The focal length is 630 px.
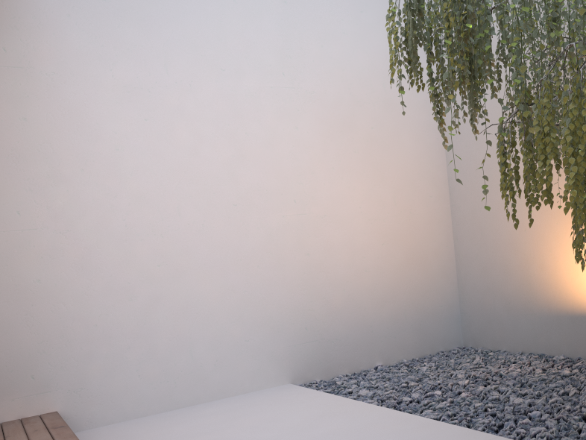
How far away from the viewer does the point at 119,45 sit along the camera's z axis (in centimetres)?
412

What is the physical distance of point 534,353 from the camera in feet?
13.5

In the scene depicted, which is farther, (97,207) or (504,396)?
(97,207)

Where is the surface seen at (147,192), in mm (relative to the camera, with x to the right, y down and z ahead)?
(-828, -156, 4086)

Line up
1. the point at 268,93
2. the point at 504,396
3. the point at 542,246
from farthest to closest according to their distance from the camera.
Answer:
the point at 268,93 → the point at 542,246 → the point at 504,396

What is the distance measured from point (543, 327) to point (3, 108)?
3.45 metres

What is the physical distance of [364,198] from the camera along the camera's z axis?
466 centimetres

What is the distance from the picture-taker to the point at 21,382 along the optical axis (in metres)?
3.74

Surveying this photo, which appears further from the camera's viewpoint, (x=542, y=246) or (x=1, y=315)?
(x=542, y=246)

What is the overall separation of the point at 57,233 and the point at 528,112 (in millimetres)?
2714

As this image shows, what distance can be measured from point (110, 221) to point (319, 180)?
4.38 ft

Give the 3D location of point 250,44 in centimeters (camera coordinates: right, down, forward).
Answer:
(-27, -116, 444)

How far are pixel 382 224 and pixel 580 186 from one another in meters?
2.84

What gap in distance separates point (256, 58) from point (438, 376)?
2.44 m

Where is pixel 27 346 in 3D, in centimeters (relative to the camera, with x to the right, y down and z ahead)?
(-134, 68, 377)

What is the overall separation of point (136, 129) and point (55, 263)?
34.6 inches

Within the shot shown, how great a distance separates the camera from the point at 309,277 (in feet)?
14.5

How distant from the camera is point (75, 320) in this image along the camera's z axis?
12.7ft

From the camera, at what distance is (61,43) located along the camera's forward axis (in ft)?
13.1

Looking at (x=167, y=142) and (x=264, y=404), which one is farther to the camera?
(x=167, y=142)

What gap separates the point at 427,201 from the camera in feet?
16.0

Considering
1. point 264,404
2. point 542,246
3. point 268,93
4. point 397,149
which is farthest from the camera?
point 397,149

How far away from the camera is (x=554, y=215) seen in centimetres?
390
